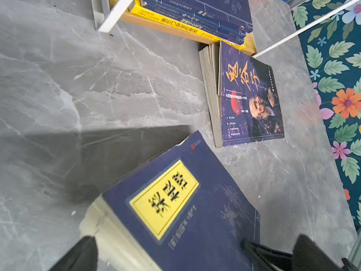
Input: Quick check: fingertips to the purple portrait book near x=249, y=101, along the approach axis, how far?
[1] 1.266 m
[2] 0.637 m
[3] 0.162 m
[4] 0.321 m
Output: 4
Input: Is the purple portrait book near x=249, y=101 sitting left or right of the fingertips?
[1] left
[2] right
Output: 2
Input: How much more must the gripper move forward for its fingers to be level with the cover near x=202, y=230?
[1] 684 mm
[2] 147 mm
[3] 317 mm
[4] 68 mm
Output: 4
